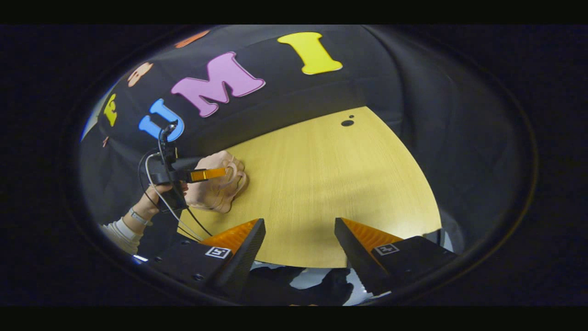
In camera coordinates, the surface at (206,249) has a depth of 6.6 centimetres.
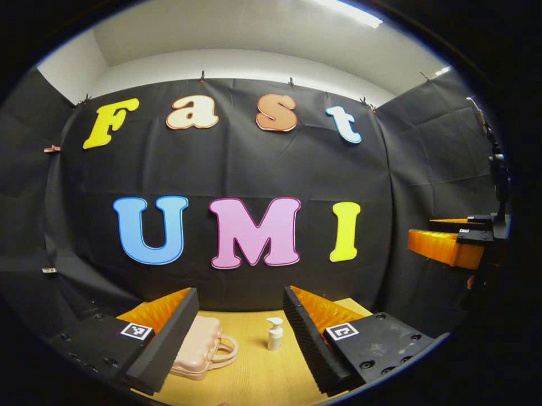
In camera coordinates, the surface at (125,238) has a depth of 57.7 centimetres.
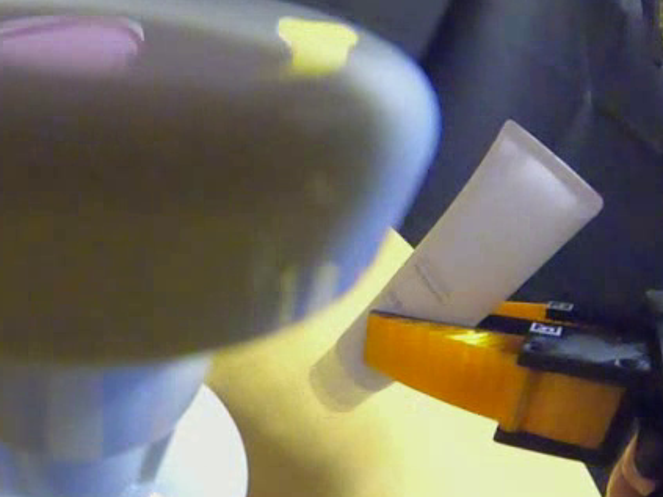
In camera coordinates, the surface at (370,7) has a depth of 54.2 centimetres.
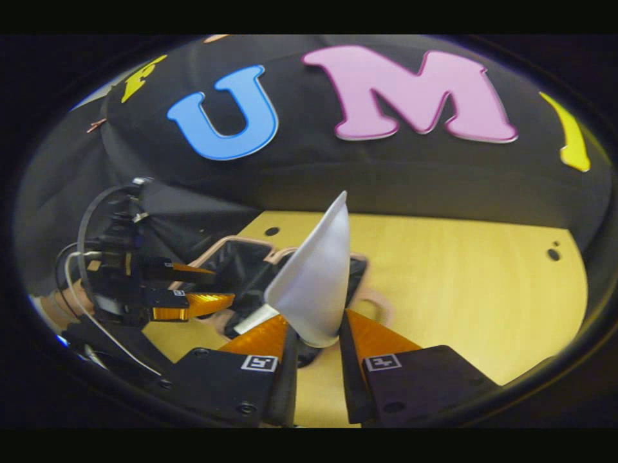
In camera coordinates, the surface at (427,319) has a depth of 28.0 centimetres.
